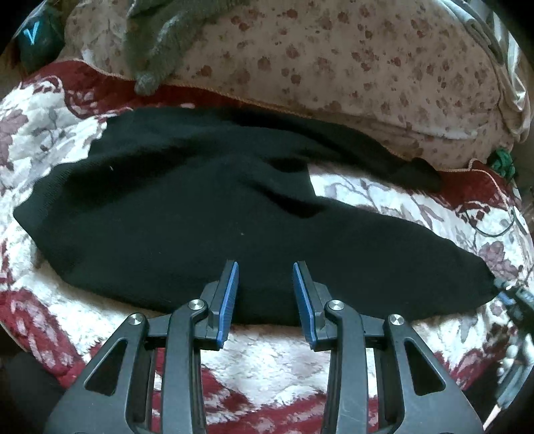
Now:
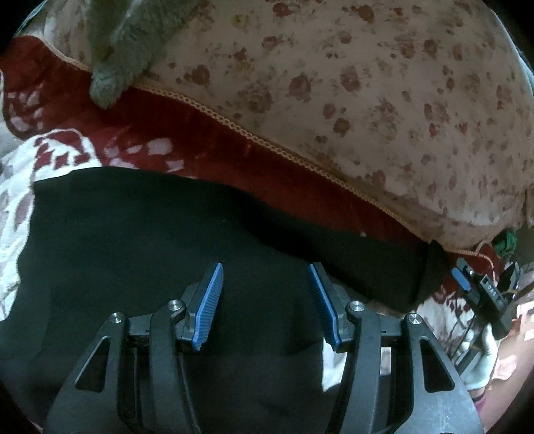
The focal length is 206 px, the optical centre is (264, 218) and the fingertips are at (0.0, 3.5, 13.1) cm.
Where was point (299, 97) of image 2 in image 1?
[264, 69]
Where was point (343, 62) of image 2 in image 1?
[286, 44]
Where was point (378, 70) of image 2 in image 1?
[309, 42]
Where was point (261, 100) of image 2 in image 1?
[243, 76]
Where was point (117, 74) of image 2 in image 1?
[156, 74]
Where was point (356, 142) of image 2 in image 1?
[309, 86]
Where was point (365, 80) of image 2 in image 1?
[302, 49]
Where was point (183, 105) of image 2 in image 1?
[197, 89]
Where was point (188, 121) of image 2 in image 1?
[201, 95]
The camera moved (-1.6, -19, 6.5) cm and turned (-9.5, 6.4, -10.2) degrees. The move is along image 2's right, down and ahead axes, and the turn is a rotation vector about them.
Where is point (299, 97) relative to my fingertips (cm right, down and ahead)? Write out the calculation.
Same point in image 1: (264, 69)
Lens distortion: too large to triangulate
Estimated depth ≈ 19.7 cm
Right of the camera ≈ 3.8 cm
Down from the camera ≈ -13.4 cm
Offset = (right, down, depth) - fingertips = (3.8, -13.4, 19.7) - (0.0, 3.5, 13.1) = (3.8, -16.9, 6.6) cm
If I closed now, would that point be between the fingertips? no
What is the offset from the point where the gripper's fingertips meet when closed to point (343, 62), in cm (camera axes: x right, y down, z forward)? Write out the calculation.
Same point in image 1: (286, 44)
Lens distortion: too large to triangulate
Estimated depth ≈ 17.0 cm
Right of the camera ≈ 9.0 cm
Down from the camera ≈ -17.7 cm
Offset = (right, down, depth) - fingertips = (9.0, -17.7, 17.0) - (0.0, 3.5, 13.1) = (9.0, -21.2, 3.9) cm
If I closed now, would that point be between the fingertips? no
